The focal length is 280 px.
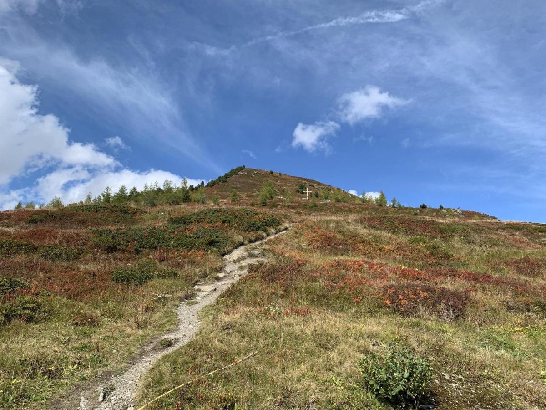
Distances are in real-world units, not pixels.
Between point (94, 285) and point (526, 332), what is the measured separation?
55.4 ft

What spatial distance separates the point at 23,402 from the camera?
5.15 metres

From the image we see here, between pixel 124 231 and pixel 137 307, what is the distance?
1517 cm

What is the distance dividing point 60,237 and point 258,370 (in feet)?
66.6

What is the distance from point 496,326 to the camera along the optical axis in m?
10.1

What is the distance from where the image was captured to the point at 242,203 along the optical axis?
59.1 meters

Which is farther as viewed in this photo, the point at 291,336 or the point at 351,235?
the point at 351,235

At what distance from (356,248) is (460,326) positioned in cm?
1387

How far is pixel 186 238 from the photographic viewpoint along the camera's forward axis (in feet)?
74.5

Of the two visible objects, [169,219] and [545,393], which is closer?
[545,393]

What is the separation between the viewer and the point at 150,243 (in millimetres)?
21094

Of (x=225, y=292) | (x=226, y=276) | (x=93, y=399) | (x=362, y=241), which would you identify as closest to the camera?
(x=93, y=399)

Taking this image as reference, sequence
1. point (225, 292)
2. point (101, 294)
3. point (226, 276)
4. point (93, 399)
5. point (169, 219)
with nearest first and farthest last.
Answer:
1. point (93, 399)
2. point (101, 294)
3. point (225, 292)
4. point (226, 276)
5. point (169, 219)

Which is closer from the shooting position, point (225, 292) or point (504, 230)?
point (225, 292)

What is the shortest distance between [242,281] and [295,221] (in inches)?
844

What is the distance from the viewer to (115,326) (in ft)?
29.3

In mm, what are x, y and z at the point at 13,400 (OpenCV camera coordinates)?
(-4799, 3611, 5145)

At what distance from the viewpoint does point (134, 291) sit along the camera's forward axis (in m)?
12.6

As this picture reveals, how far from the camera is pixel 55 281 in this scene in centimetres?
1206

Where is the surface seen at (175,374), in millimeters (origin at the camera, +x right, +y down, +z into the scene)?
(-2184, 3811, 6246)

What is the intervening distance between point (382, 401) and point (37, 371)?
731 centimetres

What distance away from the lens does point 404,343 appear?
24.5 feet

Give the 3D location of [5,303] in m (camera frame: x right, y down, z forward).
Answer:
(-8.53, 3.13, 8.87)
